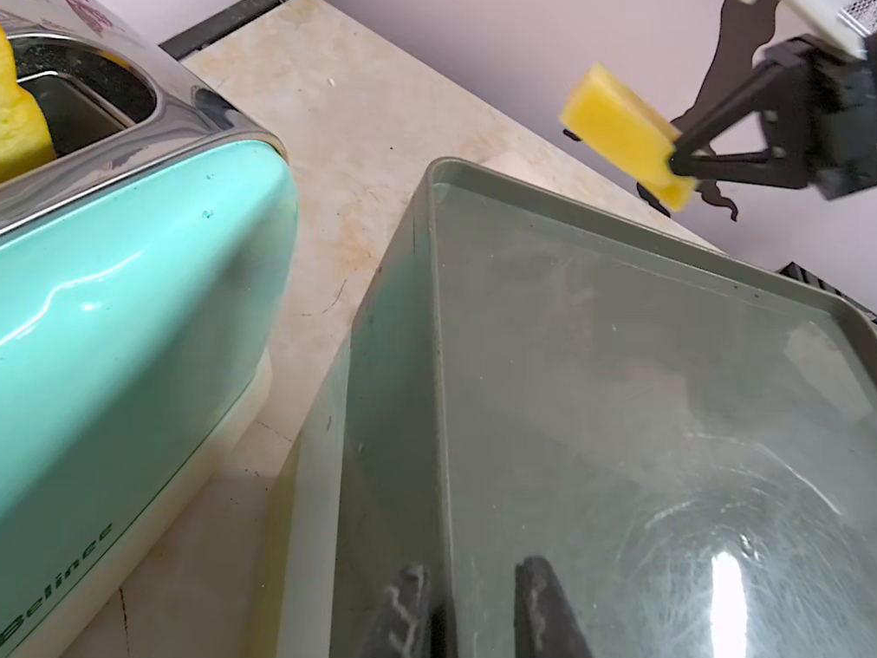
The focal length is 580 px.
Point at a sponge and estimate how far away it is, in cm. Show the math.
Position in the image: (612, 121)
Opposite edges: (575, 89), (695, 189)
Span in pixels = √((695 - 575)² + (189 - 89)²) = 156 px
Actual span ≈ 9.5 cm
Depth = focal length × actual span / span in pixels = 580 × 9.5 / 156 = 35.3 cm
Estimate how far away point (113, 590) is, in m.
0.239
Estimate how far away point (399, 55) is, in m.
0.674
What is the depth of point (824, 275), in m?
0.801
